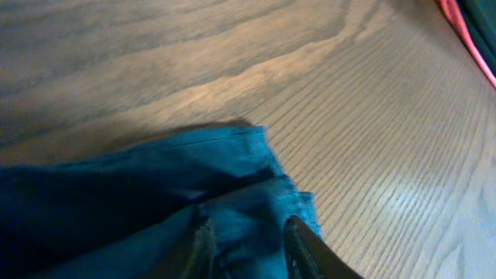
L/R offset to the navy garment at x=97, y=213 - Left: 2.1 in.
